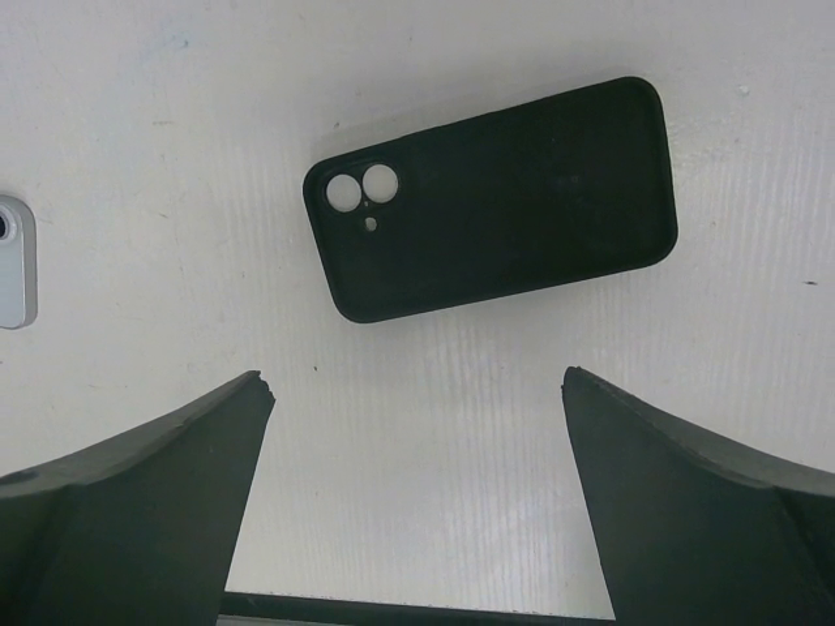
Lengthwise, the empty black case comes in at around 15 cm.
To grasp the empty black case, the gripper must open about 8 cm.
The estimated depth of the empty black case from the camera is 22 cm.
